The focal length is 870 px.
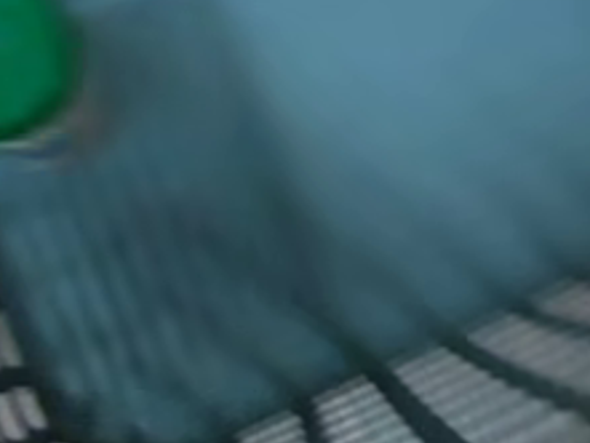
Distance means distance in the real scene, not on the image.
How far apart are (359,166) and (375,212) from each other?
2.4cm

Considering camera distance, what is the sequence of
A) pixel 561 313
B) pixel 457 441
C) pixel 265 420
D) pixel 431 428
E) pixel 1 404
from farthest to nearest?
pixel 265 420, pixel 1 404, pixel 561 313, pixel 431 428, pixel 457 441

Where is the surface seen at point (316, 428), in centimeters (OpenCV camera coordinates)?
(0.9, 8.1, 34.4)

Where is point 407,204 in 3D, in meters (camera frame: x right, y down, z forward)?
(0.056, -0.009, 0.426)

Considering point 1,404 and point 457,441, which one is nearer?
point 457,441

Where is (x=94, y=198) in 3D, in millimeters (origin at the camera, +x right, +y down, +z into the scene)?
(-93, -11, 431)

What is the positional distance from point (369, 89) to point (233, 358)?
14.7cm

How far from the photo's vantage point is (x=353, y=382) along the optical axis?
0.402m

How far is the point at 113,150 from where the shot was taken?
0.433 metres

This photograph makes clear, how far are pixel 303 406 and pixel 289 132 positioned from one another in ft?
0.434

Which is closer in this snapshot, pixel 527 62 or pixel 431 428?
pixel 431 428

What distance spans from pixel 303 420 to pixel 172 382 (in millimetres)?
77

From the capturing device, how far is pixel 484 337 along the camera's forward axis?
37.4cm

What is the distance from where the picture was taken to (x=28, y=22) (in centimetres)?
35.1

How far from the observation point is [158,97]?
43.5 centimetres

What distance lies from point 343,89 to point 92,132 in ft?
0.401

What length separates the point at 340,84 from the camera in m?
0.434

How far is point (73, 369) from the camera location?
41.9cm

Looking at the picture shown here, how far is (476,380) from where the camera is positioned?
299mm

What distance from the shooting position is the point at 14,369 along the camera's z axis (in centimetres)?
40.3

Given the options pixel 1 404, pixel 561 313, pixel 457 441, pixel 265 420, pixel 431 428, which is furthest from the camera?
pixel 265 420

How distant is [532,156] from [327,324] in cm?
13.2
